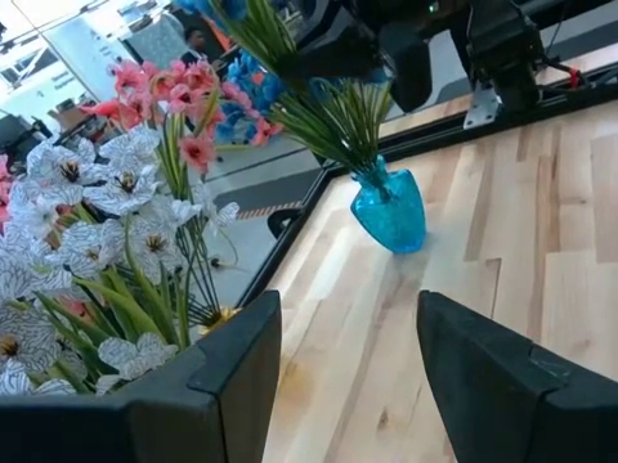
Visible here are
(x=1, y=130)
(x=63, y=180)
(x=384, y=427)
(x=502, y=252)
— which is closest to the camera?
(x=63, y=180)

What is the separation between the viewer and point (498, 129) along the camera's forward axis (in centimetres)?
65.0

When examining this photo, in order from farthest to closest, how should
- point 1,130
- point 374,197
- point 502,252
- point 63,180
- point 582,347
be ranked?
point 1,130 → point 374,197 → point 502,252 → point 582,347 → point 63,180

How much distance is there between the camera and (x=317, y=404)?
43.5cm

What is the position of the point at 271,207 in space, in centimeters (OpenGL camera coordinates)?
(-27.4, 17.2, -302.9)

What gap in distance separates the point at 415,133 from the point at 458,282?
1.269 ft

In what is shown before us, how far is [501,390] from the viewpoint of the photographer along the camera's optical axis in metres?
0.07

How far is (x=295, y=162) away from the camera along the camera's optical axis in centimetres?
348.2

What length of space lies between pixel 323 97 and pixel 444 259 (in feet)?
0.78

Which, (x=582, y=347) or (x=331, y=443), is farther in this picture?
(x=331, y=443)

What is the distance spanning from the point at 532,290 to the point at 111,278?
0.38 meters

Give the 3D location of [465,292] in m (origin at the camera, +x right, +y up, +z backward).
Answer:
(0.167, -0.065, -0.443)

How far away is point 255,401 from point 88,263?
0.13 metres

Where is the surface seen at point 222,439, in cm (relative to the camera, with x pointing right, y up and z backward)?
(-1.3, -3.0, -6.0)

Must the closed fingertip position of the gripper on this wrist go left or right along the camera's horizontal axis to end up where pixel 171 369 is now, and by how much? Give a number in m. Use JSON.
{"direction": "left", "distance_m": 0.032}

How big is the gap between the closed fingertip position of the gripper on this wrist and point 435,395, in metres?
0.03

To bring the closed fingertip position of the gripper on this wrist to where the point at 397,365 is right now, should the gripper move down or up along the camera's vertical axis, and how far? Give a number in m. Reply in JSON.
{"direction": "down", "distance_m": 0.116}

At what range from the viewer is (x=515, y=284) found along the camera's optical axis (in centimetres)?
41.6

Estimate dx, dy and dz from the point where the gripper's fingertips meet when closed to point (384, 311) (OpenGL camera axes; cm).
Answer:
(7.7, -7.4, -37.8)

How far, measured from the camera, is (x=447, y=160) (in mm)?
669

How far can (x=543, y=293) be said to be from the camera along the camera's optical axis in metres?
0.39

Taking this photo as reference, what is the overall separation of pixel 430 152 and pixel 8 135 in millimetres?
3107

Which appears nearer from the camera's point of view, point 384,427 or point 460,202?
point 384,427

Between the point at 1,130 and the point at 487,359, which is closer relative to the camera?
the point at 487,359

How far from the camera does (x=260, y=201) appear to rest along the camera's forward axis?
3.23 metres

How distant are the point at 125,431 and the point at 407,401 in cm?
38.9

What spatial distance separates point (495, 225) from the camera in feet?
1.63
